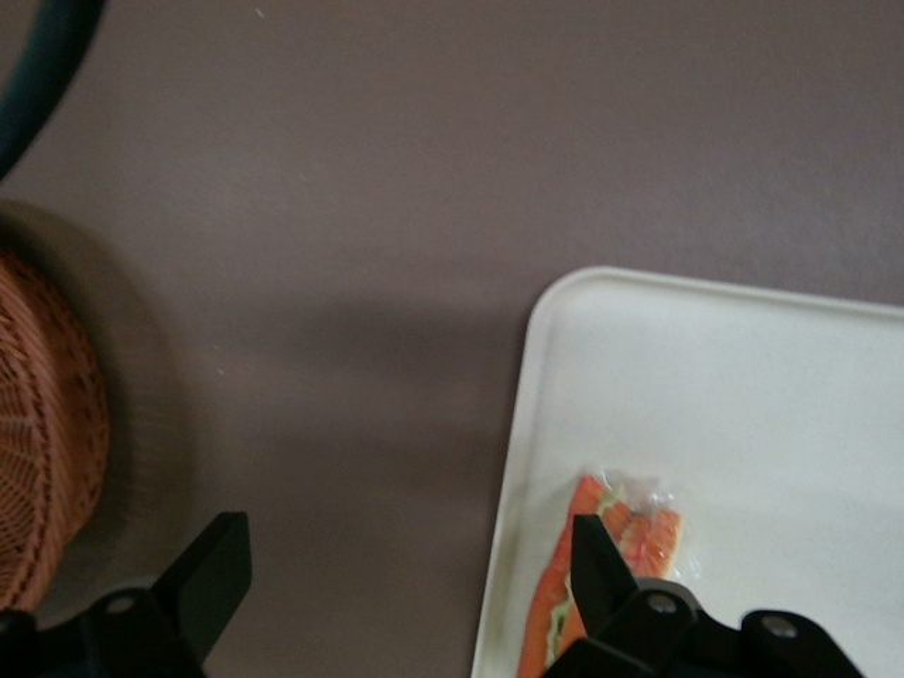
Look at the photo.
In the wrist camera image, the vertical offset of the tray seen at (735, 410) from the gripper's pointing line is 0.007 meters up.
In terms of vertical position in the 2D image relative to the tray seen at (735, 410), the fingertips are further down.
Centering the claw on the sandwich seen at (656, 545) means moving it 0.100 meters to the right and 0.047 meters down.
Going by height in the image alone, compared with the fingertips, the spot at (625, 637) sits lower.
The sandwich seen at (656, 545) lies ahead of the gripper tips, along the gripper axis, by 0.068 meters.
